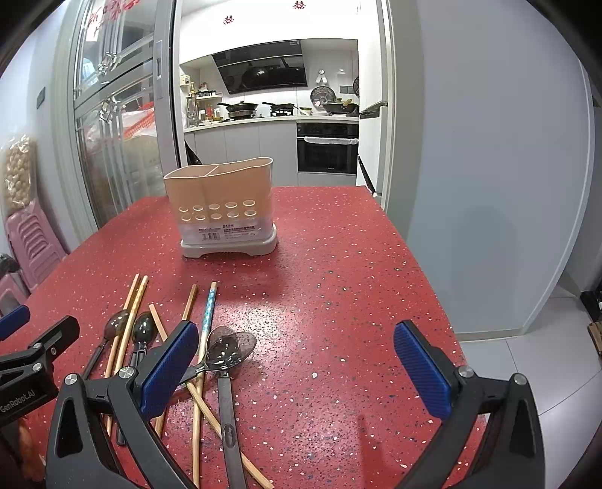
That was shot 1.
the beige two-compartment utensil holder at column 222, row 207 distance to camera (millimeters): 299
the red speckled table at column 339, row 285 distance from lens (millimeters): 281
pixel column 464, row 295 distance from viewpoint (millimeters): 617
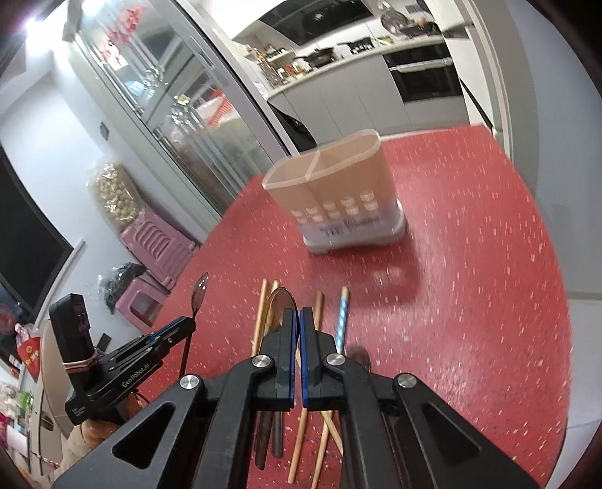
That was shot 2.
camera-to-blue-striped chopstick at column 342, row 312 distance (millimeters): 257
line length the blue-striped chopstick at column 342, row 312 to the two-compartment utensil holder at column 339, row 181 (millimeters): 148
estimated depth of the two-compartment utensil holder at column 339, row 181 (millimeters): 240
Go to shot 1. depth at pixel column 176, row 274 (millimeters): 308
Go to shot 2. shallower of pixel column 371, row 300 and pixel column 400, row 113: pixel column 371, row 300
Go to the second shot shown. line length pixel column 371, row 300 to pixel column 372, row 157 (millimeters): 159
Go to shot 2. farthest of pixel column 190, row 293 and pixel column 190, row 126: pixel column 190, row 126
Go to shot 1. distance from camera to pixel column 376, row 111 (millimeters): 595
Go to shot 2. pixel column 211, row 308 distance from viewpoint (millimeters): 408
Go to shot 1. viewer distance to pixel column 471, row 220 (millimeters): 484
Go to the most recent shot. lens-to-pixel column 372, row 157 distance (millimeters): 211
